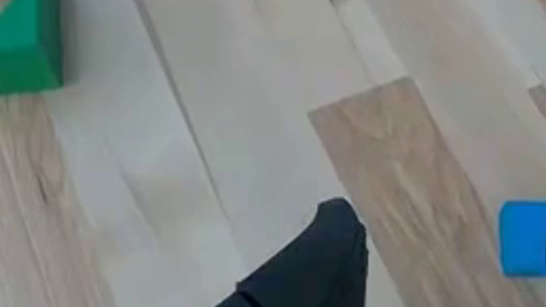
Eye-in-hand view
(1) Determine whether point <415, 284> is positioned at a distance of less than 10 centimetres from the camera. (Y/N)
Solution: N.
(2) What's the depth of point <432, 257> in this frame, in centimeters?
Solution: Roughly 24.5 centimetres.
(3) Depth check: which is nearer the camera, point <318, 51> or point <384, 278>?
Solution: Point <384, 278>.
